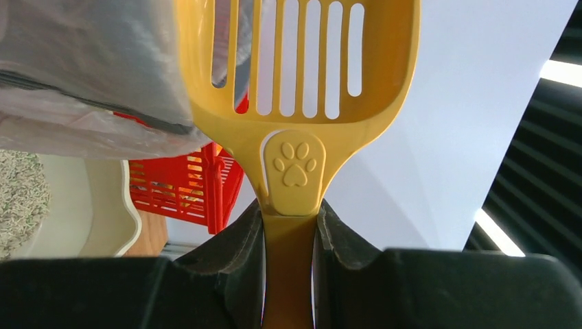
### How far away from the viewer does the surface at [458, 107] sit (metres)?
0.76 metres

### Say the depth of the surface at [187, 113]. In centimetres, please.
11 centimetres

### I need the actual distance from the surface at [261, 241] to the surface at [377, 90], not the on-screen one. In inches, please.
3 inches

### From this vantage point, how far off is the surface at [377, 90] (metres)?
0.13 metres

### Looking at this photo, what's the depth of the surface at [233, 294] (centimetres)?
6 centimetres

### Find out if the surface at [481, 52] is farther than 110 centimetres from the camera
no

